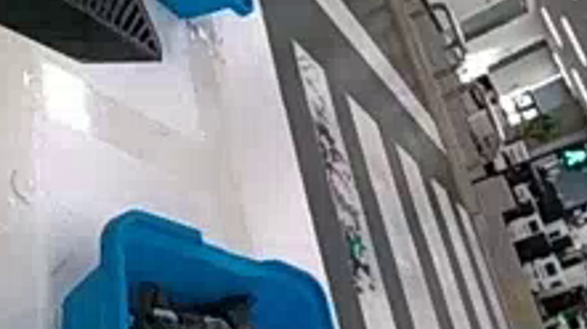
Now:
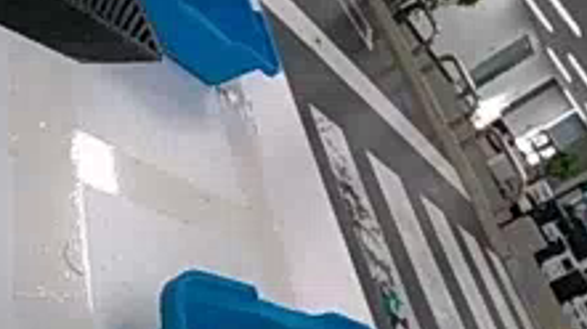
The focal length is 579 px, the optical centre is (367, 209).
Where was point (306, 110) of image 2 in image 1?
[288, 47]
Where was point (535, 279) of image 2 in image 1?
[500, 238]
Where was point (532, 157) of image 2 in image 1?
[513, 117]
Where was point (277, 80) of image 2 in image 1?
[250, 20]
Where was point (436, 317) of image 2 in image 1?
[398, 264]
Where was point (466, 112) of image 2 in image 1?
[452, 64]
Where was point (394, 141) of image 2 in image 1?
[375, 87]
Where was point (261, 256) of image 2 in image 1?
[216, 197]
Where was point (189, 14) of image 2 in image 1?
out of view
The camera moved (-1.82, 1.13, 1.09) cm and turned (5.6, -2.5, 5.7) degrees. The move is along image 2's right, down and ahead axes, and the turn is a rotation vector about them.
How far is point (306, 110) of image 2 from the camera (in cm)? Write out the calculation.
Same point in image 1: (288, 47)
Lens distortion: small
Without the rotation = (288, 47) rotated by (-5.6, 2.5, -5.7) degrees = (303, 114)
Disparity in y = 114 - 110 = 4 px, too small to triangulate
Depth ~ 345.2 cm
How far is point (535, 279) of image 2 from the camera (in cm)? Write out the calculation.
Same point in image 1: (500, 238)
Lens distortion: small
Without the rotation = (500, 238) rotated by (-5.6, 2.5, -5.7) degrees = (533, 281)
Disparity in x = 533 - 535 = -2 px, too small to triangulate
Depth ~ 732.8 cm
